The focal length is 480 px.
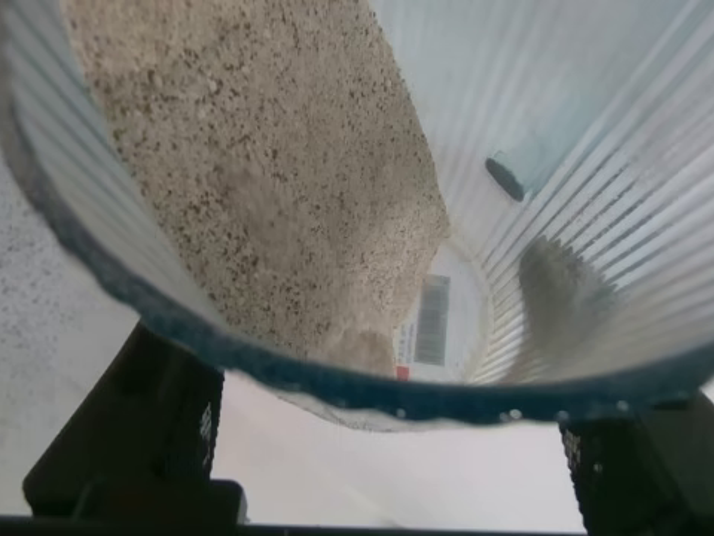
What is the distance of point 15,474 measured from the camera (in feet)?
1.472

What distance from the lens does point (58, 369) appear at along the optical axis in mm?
385

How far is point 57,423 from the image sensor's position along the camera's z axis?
457 mm

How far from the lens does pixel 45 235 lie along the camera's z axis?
263mm

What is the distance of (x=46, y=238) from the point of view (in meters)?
0.265

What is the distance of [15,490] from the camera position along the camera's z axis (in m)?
0.479

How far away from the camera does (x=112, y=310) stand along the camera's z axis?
406 millimetres

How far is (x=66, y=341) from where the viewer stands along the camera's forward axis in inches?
14.40
